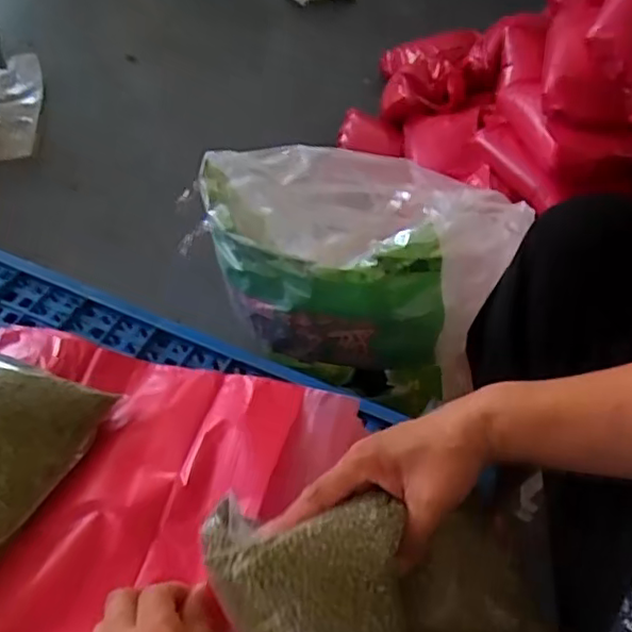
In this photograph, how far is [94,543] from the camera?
475mm

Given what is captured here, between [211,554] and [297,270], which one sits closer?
[211,554]

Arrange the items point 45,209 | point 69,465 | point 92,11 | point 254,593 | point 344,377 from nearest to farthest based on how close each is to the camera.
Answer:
1. point 254,593
2. point 69,465
3. point 344,377
4. point 45,209
5. point 92,11

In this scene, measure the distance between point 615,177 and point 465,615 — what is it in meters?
0.63

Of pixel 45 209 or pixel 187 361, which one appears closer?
pixel 187 361

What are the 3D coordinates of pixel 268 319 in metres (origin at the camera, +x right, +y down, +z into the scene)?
(-0.045, 0.004, 0.656)

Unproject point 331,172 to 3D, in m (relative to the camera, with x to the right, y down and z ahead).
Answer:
(0.019, -0.163, 0.748)

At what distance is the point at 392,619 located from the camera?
354 millimetres

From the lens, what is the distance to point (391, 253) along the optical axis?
59.1cm

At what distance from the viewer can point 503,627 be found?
40.5 centimetres

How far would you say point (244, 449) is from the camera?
1.586 feet

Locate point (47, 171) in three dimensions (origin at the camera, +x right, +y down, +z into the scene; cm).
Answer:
(-46.5, -25.1, 119.6)

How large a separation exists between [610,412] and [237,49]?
151.8 centimetres

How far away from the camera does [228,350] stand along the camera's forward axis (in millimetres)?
598

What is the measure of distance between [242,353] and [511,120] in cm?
57.7

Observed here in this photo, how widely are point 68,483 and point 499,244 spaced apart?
0.42 meters

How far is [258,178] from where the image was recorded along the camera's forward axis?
28.28 inches

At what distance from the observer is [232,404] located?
1.663 feet

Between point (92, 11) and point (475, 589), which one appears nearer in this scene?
point (475, 589)

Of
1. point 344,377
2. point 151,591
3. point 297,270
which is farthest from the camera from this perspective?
point 344,377

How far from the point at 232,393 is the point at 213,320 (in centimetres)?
74.8

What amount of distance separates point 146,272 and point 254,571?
96.7cm

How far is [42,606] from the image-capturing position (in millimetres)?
455
